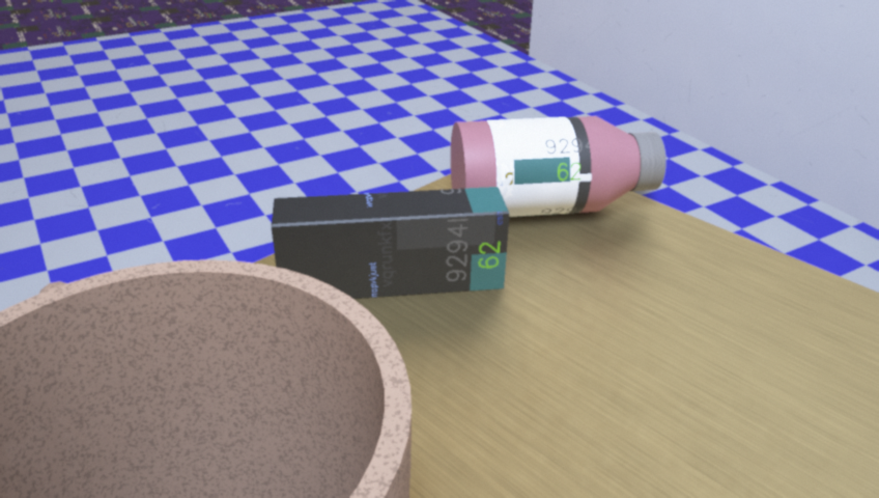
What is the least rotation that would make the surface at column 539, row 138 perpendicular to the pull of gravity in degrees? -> around 29°
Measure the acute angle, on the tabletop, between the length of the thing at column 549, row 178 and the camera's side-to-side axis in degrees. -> around 8°
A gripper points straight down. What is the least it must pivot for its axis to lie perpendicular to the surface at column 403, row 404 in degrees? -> around 0°
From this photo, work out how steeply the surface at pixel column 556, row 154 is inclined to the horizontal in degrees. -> around 49°
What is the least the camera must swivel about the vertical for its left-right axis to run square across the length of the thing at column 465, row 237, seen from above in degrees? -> around 82°
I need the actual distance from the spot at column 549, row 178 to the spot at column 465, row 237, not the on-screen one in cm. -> around 6.6cm
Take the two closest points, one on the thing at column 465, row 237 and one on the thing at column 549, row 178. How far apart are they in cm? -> around 2.2cm
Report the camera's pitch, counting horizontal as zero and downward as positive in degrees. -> around 33°
